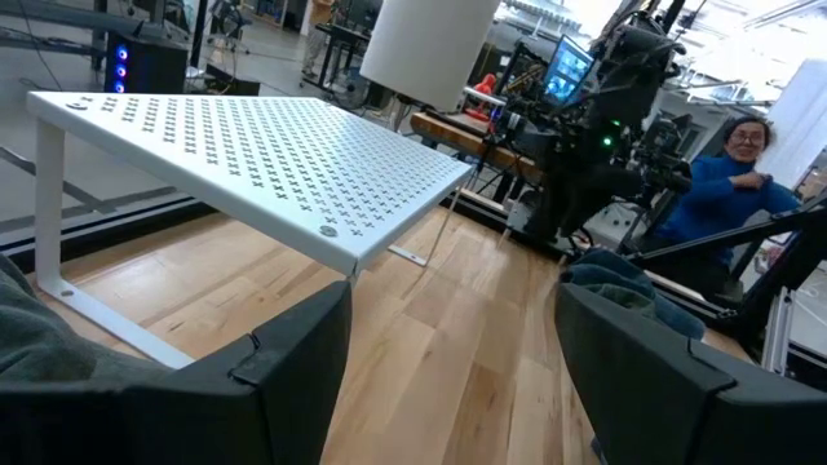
Where does the white perforated rack at (297, 167) sit laterally compared with the fingertips? Use cm.
9.3 to the left
Distance the end effector must still advance to draw level with the white perforated rack at (297, 167)? Use cm. Just the number.
19.2
